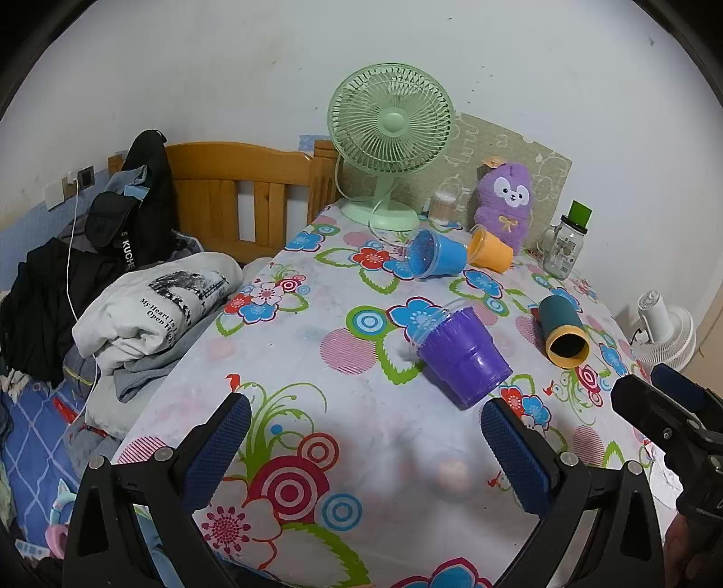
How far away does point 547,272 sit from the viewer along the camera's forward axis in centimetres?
54.4

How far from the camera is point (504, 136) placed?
49.8 cm

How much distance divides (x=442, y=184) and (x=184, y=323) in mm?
629

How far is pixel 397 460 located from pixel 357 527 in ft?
0.202

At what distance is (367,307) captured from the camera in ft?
1.084

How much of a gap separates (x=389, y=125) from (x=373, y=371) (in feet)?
1.236

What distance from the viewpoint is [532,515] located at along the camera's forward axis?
152 millimetres

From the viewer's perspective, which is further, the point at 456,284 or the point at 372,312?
the point at 456,284

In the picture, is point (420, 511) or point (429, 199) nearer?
point (420, 511)

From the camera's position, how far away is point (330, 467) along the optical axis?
0.585 ft

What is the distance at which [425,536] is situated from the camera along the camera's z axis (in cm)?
14.3

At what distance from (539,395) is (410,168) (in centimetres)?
41.9

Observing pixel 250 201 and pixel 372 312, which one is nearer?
pixel 372 312

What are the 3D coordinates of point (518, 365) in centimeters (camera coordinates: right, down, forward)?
(18.5, 6.1, 29.1)

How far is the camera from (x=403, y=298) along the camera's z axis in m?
0.357

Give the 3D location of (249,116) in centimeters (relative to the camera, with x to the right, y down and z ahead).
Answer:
(-30.7, -53.4, 55.9)

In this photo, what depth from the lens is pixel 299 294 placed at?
328 mm

